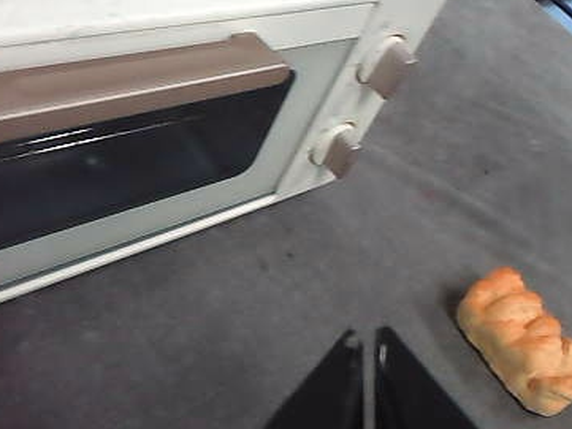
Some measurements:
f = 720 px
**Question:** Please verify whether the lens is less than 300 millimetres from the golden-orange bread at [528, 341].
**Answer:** No

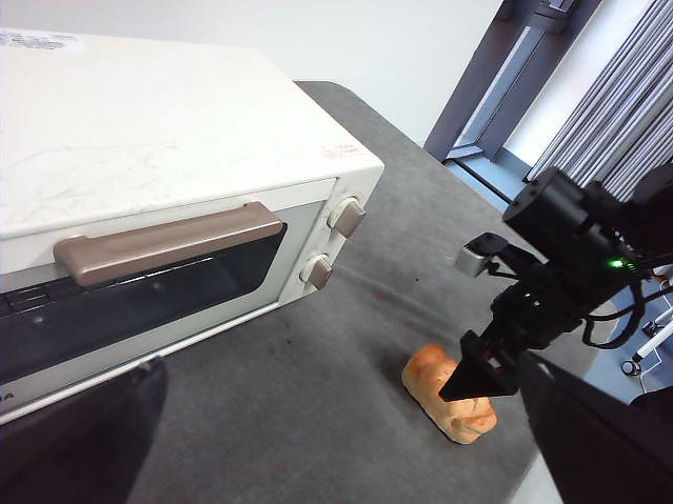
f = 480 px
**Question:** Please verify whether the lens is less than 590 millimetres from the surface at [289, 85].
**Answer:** Yes

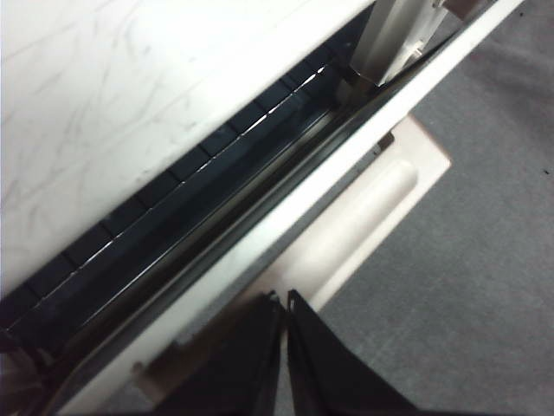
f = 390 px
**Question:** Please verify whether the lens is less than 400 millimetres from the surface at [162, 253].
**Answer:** Yes

